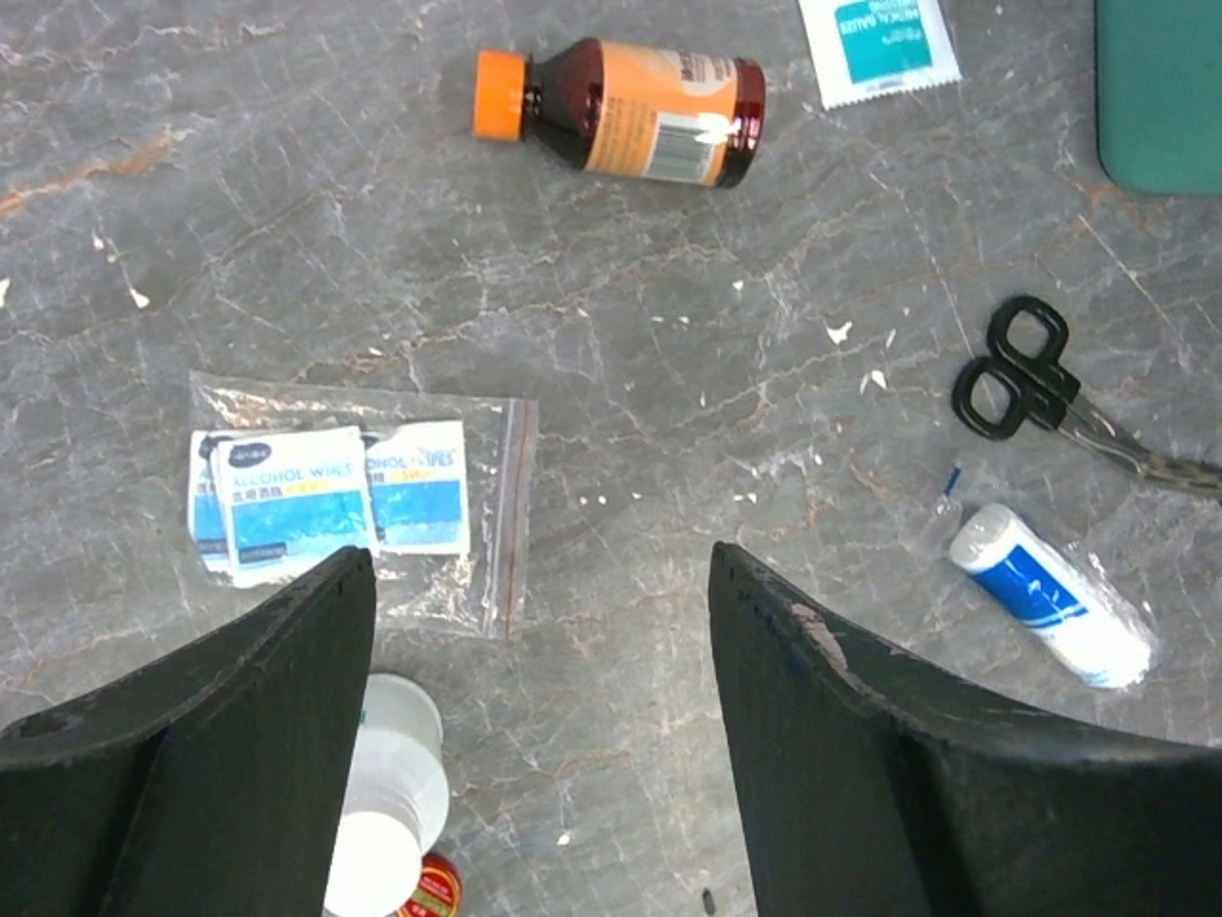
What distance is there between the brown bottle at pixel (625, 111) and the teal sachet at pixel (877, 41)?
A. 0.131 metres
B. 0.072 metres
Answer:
A
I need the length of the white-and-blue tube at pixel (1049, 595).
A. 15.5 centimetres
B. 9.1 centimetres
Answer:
B
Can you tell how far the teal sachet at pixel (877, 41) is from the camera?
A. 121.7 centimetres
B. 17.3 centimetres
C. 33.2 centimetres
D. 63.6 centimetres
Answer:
C
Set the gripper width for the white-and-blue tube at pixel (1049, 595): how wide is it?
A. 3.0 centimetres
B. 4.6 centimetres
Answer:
A
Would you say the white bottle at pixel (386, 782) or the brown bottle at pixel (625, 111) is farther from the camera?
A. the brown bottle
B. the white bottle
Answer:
A
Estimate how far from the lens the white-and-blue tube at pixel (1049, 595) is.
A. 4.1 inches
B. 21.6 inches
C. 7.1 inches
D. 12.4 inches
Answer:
D
